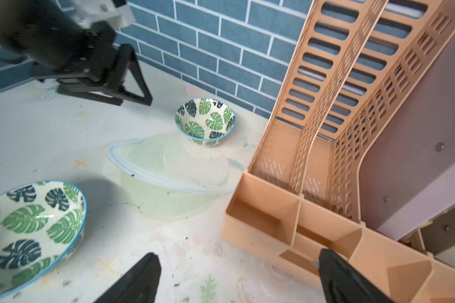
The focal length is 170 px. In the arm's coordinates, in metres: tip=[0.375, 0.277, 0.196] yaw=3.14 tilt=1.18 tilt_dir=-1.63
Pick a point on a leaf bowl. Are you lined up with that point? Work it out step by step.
Leaf bowl: pixel (204, 117)
Spot straight below the gripper: (216, 293)
Gap right in the picture: about -0.054 m
Gap up in the picture: about 0.313 m
Picture right, in the arm's axes = (cos(yaw), sin(yaw)) = (cos(3.14), sin(3.14)) = (-1.000, 0.002)
Picture up, in the arm's axes = (-sin(yaw), cos(yaw)) = (-0.002, -1.000)
Move = gap right * picture right + gap up * picture up = -0.054 * (-1.000, 0.002) + 0.313 * (-0.002, -1.000) = (0.053, -0.313) m
Target = tip + move = (0.375, 0.277) + (0.053, -0.313) = (0.428, -0.036) m
Distance to move = sqrt(0.053^2 + (-0.313)^2) = 0.317 m
Lined up (within 0.02 m)? 0.317 >= 0.02, so no
